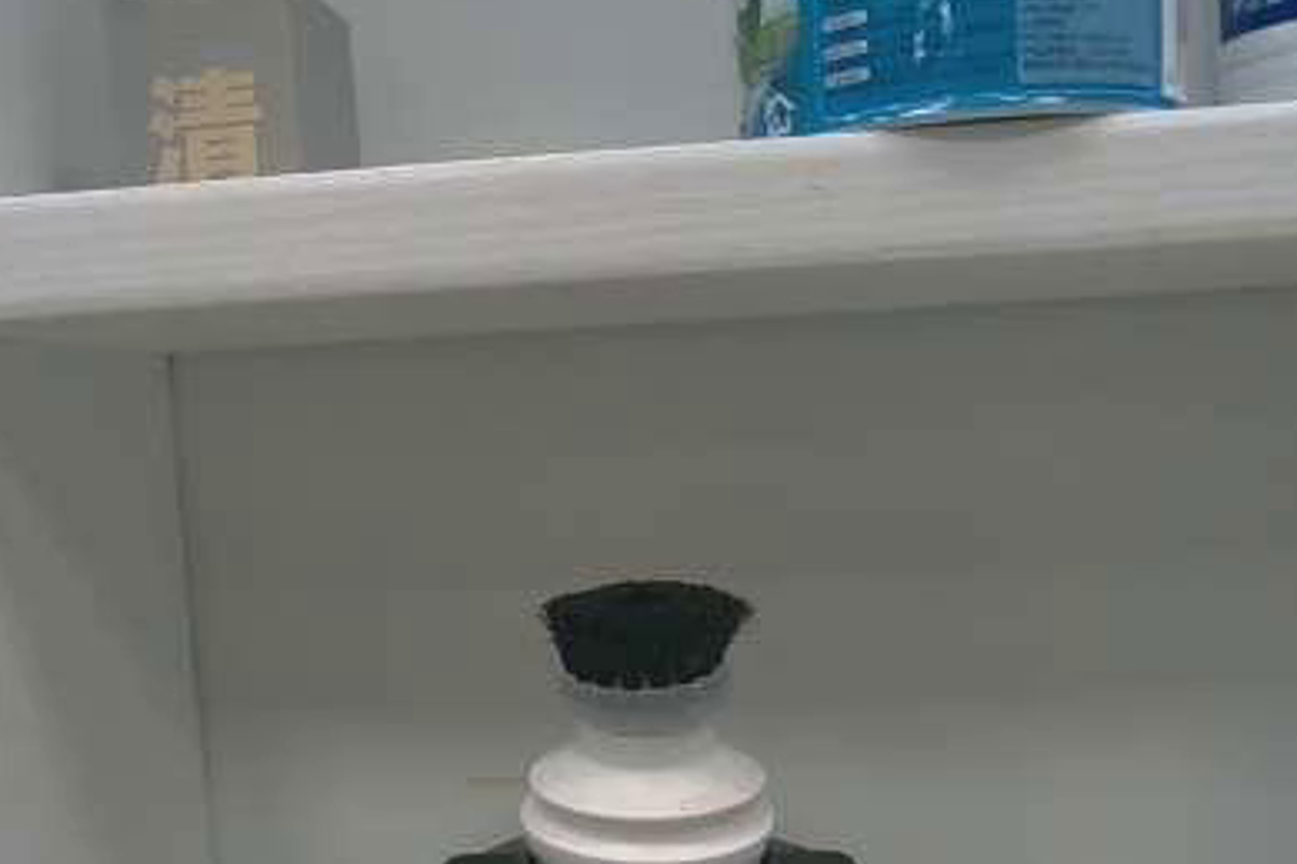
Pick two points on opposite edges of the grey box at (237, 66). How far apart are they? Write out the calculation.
True span ≈ 4.2 cm
Endpoints: (122, 73), (352, 60)
Span in pixels = sqrt((352 - 122)^2 + (73 - 60)^2) = 230 px
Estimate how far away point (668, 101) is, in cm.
26.1
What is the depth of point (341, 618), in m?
0.29
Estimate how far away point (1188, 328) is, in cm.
26.2
